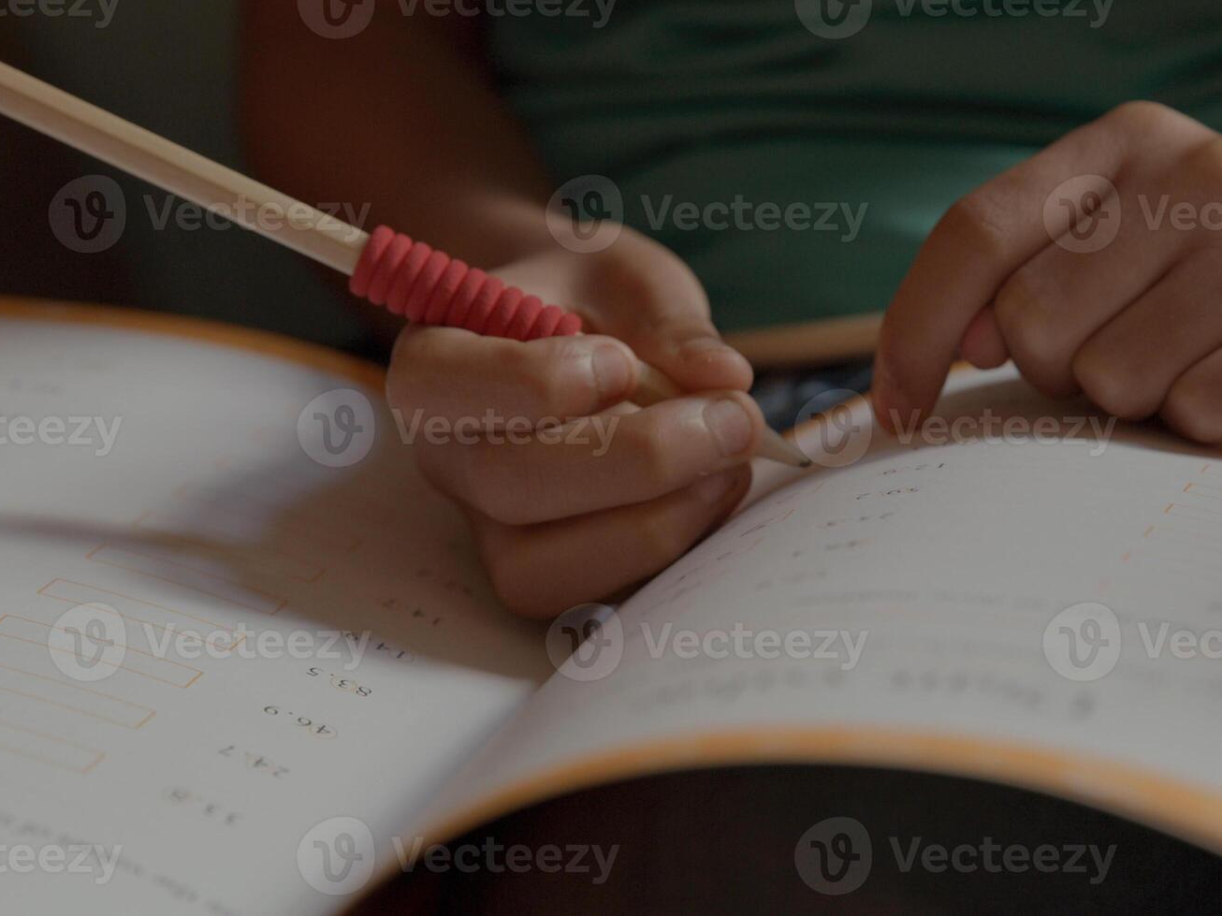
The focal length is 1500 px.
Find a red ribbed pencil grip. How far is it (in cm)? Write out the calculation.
Location: (449, 291)
Opposite edges: (358, 260), (576, 331)
Size in the image = √((576 − 358)² + (331 − 260)²) = 229 px
Real size ≈ 3.4 cm
Depth = focal length × real size ÷ size in the image = 1500 × 3.4 ÷ 229 = 22.3 cm
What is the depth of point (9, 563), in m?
0.21
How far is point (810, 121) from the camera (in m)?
0.29
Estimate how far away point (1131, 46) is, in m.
0.29
